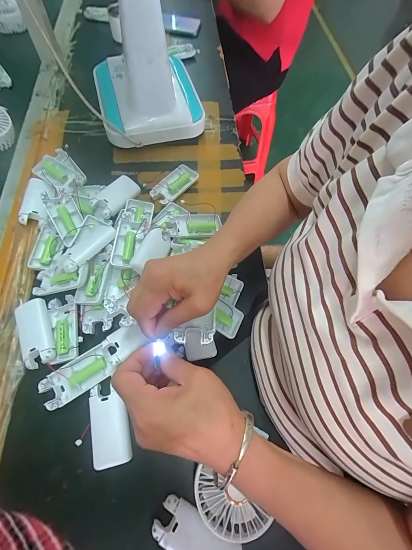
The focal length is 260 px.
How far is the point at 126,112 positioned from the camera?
565mm

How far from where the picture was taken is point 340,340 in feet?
0.639

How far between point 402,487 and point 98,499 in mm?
301

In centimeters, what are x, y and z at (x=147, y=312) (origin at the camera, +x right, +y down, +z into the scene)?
(-5.3, 3.5, 23.4)

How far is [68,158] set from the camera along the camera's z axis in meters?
0.507

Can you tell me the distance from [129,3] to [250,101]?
85.5cm

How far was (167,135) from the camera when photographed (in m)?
0.515

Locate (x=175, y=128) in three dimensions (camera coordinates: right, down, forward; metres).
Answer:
(-0.060, -0.279, 0.510)

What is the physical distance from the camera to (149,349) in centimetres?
22.8

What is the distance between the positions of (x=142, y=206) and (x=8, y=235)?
0.707 feet

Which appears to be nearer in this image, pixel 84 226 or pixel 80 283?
pixel 80 283

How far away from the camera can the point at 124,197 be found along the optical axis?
467mm

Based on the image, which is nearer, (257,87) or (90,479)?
(90,479)

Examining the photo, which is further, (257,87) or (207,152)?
(257,87)

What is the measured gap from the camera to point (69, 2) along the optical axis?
760 millimetres

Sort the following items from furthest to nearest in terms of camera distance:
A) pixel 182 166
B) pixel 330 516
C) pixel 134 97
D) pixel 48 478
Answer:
pixel 134 97 → pixel 182 166 → pixel 48 478 → pixel 330 516

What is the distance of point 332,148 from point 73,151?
47.9cm

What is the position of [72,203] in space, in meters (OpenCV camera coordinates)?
(-0.222, -0.117, 0.430)

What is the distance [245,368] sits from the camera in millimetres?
354

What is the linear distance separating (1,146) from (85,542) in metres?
0.640

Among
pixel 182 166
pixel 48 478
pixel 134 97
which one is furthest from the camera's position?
pixel 134 97

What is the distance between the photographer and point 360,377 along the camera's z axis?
0.582 ft

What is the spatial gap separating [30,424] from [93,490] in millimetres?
113
